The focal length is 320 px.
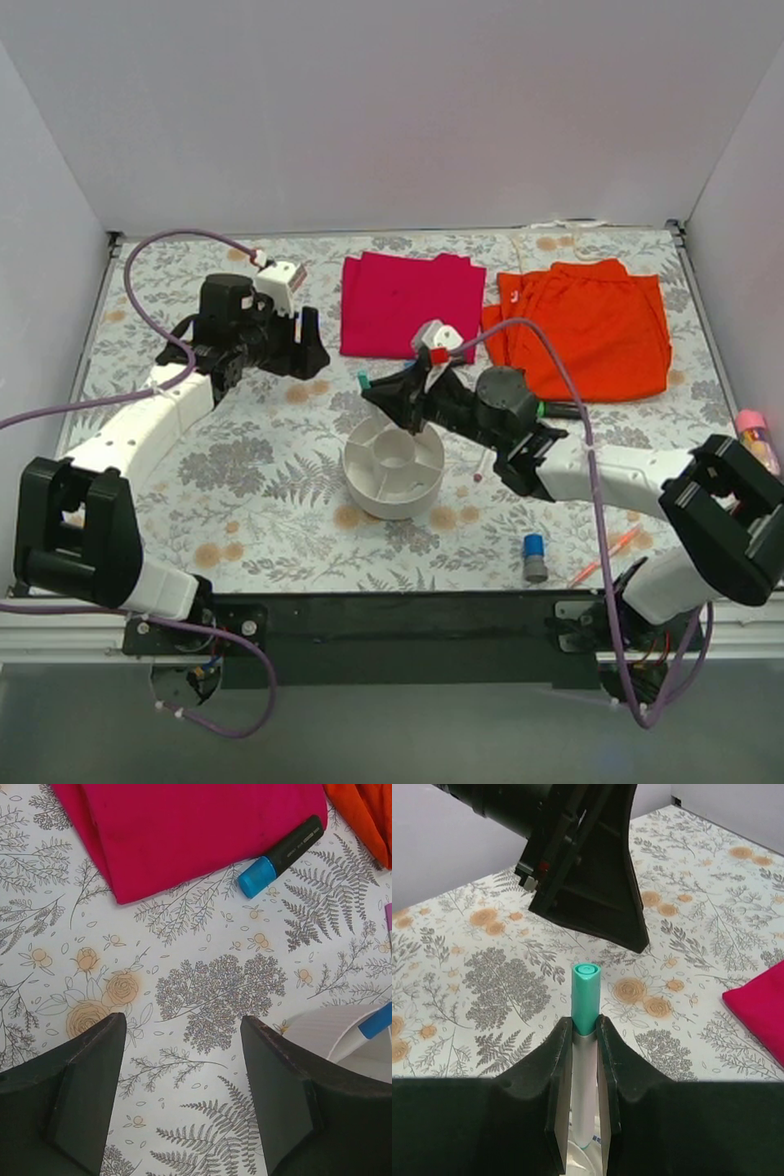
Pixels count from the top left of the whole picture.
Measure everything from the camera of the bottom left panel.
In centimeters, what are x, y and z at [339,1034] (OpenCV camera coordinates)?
(10.0, 3.8, 22.5)

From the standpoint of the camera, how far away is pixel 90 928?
0.900 ft

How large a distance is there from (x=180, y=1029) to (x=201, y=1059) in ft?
0.112

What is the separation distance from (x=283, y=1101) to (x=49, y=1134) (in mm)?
59

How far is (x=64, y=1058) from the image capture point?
0.293 feet

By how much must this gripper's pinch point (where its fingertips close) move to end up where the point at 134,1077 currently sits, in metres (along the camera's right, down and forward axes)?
(-0.047, 0.065, 0.126)

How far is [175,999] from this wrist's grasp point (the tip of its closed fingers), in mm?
142

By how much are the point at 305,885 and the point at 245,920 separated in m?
0.080

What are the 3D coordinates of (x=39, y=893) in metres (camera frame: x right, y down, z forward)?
(-0.133, -0.073, 0.265)

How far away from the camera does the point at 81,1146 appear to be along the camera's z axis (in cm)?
9.0

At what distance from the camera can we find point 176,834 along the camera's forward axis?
0.279m

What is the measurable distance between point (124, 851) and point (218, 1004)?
0.158m

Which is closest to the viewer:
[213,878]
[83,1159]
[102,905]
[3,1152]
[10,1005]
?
[3,1152]

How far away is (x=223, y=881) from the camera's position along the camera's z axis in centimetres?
31.2

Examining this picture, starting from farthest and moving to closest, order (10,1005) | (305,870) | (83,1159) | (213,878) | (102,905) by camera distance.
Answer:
(305,870), (213,878), (102,905), (10,1005), (83,1159)

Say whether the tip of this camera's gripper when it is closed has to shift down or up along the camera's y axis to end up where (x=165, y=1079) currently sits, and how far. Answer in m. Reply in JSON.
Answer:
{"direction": "down", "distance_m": 0.069}

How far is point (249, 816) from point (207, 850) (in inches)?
2.19

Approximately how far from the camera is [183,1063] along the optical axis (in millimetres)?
288

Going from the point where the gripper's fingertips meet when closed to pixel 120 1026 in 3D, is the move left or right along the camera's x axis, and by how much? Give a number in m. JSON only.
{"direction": "left", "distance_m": 0.027}

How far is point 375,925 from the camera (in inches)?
14.13

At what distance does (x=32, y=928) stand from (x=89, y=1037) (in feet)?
0.629

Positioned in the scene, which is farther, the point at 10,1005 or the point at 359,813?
the point at 359,813

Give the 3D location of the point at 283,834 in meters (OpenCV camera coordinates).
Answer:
(0.086, -0.142, 0.315)

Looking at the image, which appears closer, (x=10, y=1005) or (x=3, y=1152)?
(x=3, y=1152)

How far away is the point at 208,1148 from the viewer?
0.289 m

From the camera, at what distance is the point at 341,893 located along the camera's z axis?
1.145 ft

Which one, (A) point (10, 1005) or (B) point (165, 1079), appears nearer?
(A) point (10, 1005)
